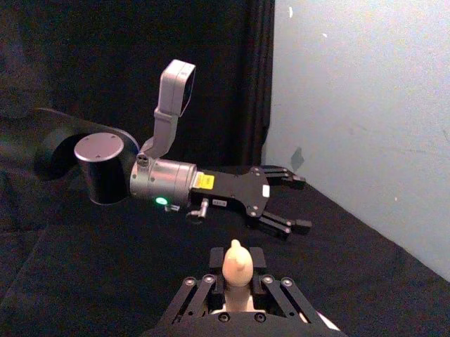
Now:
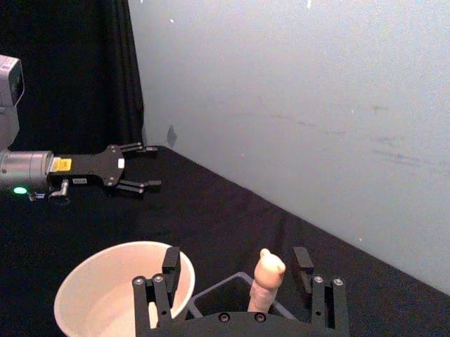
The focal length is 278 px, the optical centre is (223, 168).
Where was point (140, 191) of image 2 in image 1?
[287, 230]
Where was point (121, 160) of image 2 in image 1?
[266, 187]
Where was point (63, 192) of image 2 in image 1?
[203, 212]
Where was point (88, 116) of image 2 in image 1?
[214, 127]
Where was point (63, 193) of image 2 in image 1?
[203, 214]
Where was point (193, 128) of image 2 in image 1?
[328, 155]
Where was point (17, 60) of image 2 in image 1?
[193, 66]
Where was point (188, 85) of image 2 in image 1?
[331, 106]
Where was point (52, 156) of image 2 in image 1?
[195, 170]
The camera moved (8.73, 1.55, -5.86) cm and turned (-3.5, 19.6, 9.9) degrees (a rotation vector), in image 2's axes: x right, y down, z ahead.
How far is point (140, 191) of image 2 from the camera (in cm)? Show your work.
In image 1: (287, 230)
Lens distortion: small
With the camera's turn undone = (287, 230) rotated by (3.5, -19.6, -9.9) degrees = (199, 208)
Parallax in x = 199 − 140 = 59 px
Pixels from centre = 199 − 223 = -24 px
Depth = (focal length × move right − pixels from centre × move ahead) ÷ parallax = (278 × 8.73 − (-24) × (-5.86)) ÷ 59 = (2426.94 − 140.64) ÷ 59 = 2286.3 ÷ 59 = 38.8 cm
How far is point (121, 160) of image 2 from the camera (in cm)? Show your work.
In image 1: (266, 187)
Lens distortion: small
With the camera's turn undone = (266, 187) rotated by (3.5, -19.6, -9.9) degrees = (172, 171)
Parallax in x = 172 − 121 = 51 px
Pixels from centre = 172 − 223 = -51 px
Depth = (focal length × move right − pixels from centre × move ahead) ÷ parallax = (278 × 8.73 − (-51) × (-5.86)) ÷ 51 = (2426.94 − 298.86) ÷ 51 = 2128.08 ÷ 51 = 41.7 cm
